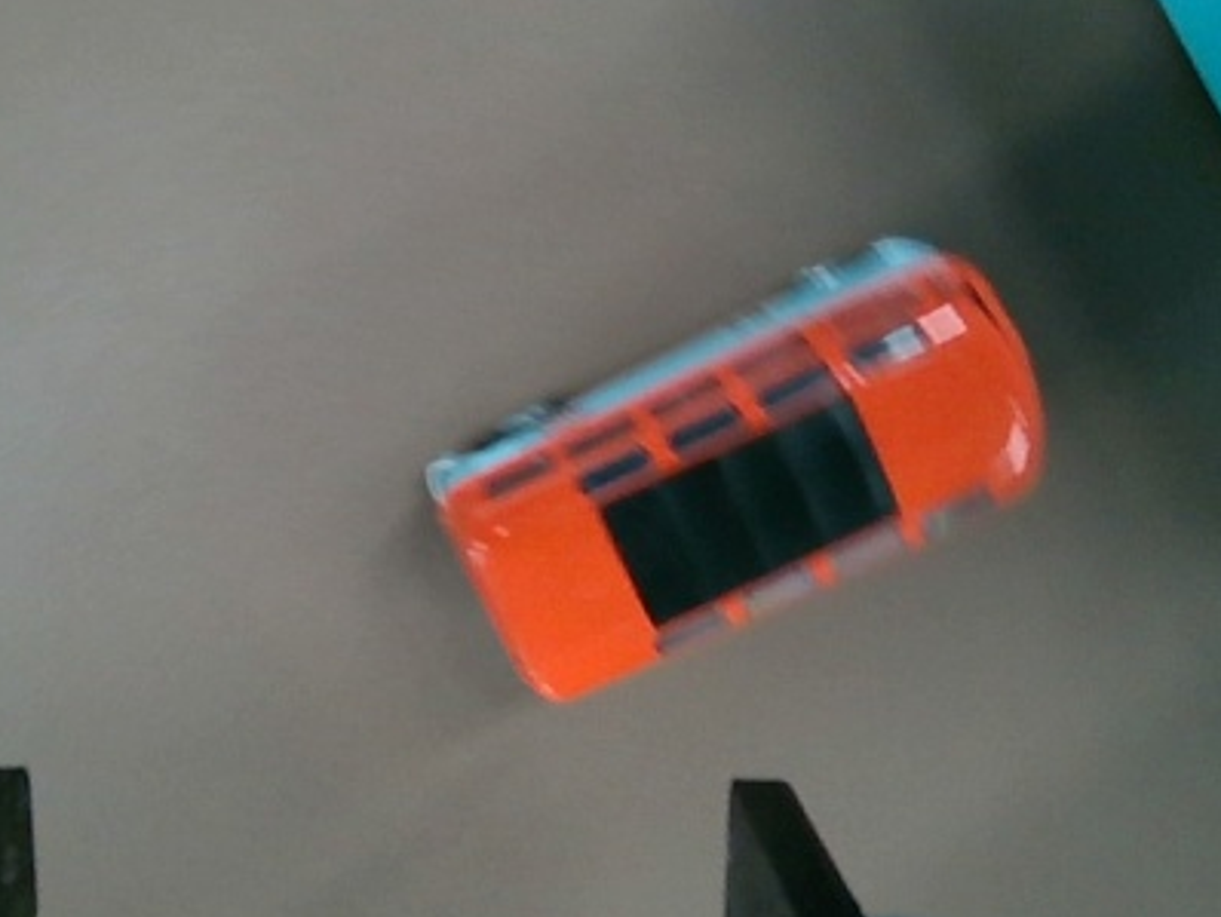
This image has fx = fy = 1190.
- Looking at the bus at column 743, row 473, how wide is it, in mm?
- roughly 55 millimetres
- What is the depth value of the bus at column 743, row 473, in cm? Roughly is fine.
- Depth: 22 centimetres.
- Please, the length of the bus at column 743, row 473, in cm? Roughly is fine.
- Around 11 centimetres long.
